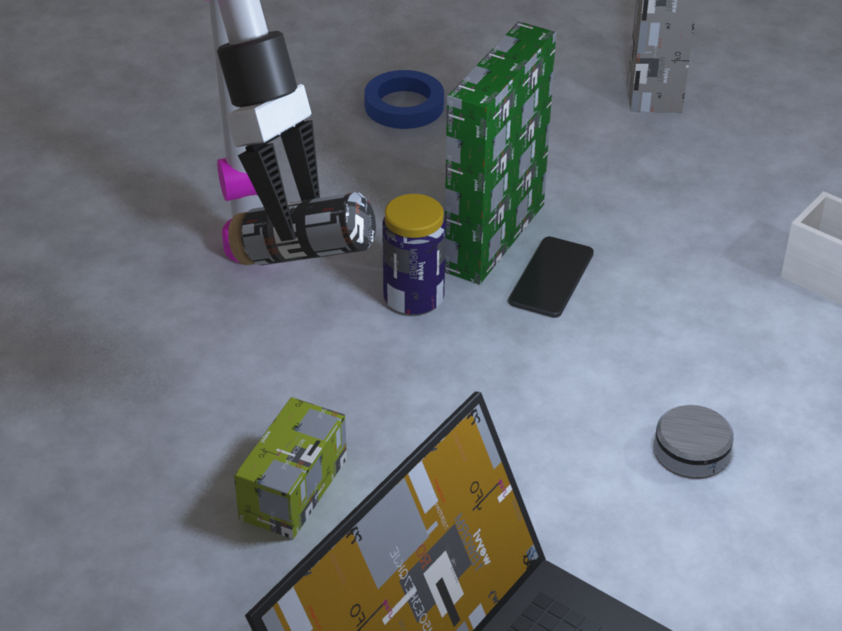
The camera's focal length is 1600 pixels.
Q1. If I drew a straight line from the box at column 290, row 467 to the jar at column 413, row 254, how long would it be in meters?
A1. 0.34 m

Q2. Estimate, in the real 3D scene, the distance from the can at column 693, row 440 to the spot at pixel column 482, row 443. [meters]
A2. 0.30 m

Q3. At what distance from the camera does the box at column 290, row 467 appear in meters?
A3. 1.68 m

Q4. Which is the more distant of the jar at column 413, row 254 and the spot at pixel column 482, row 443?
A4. the jar at column 413, row 254

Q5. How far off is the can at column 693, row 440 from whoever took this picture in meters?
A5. 1.76 m

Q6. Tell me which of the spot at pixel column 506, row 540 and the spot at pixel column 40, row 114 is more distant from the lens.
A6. the spot at pixel column 40, row 114

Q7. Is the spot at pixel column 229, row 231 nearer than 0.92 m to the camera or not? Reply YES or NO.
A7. NO

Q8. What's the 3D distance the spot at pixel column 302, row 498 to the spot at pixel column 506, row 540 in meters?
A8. 0.23 m

